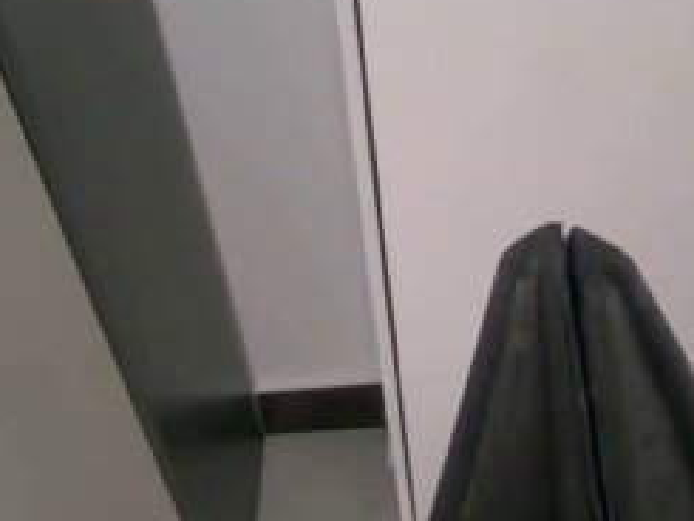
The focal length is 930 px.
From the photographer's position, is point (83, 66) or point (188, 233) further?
point (188, 233)

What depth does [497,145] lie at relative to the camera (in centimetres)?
57.3

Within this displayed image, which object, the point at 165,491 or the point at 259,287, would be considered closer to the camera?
the point at 165,491

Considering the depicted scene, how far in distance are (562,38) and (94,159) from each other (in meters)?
0.33

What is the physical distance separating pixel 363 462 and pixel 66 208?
1.912ft

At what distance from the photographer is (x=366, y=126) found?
55.7 centimetres

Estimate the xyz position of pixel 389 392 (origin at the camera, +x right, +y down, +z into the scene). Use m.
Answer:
(0.034, 0.101, 0.711)

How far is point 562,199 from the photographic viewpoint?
597 mm

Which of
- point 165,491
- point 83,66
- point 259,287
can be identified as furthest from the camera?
point 259,287

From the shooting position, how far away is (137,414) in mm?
740

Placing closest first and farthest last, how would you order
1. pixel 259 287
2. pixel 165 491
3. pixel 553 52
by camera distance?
pixel 553 52
pixel 165 491
pixel 259 287

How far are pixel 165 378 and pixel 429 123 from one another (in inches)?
13.80

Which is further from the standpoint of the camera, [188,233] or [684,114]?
[188,233]

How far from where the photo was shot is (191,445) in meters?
0.85

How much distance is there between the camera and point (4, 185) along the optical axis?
0.60 m

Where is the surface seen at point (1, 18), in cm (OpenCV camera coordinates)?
(-18.3, -13.0, 53.6)

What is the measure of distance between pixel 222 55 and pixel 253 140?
9.0cm

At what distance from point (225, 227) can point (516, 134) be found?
0.47 meters

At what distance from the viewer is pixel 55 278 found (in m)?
0.65

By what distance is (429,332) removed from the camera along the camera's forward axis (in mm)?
678

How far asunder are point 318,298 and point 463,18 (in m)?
0.56

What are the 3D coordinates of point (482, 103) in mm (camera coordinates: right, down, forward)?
(83, -95, 554)

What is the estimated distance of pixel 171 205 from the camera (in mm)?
847
